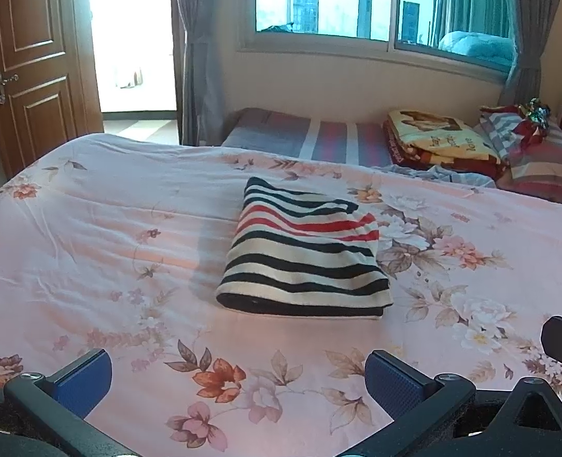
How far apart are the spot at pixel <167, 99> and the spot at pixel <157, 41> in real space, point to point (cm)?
59 centimetres

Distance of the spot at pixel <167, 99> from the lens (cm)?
343 centimetres

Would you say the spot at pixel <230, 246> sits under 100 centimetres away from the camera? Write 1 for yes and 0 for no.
1

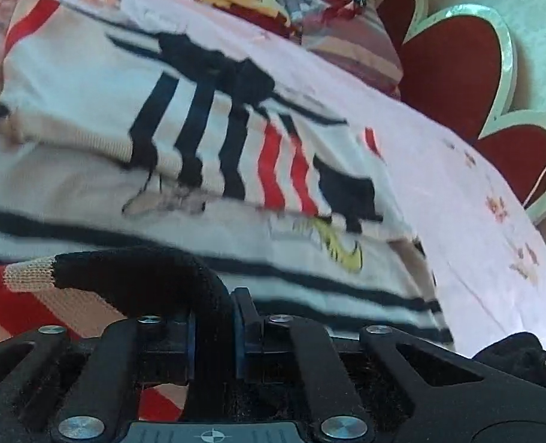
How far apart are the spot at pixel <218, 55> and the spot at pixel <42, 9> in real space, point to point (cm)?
22 centimetres

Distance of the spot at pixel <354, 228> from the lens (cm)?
43 centimetres

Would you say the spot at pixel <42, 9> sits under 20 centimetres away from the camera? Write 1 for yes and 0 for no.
0

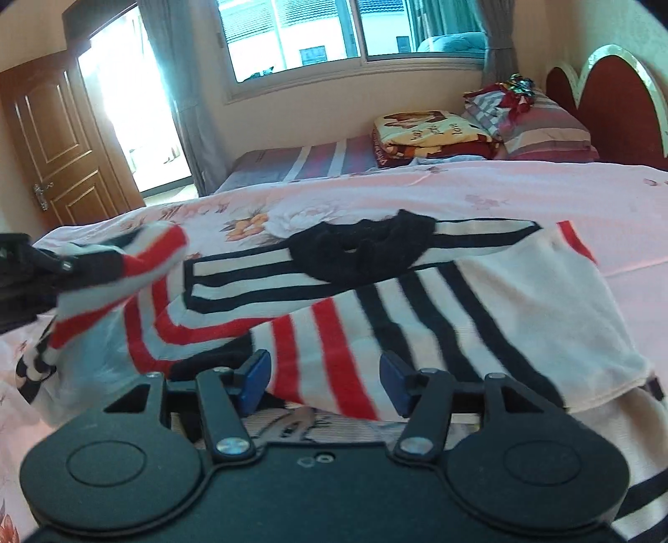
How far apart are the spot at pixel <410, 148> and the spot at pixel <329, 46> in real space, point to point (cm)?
107 centimetres

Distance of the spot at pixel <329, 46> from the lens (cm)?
152 centimetres

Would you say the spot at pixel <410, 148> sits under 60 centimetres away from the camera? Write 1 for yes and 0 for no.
0

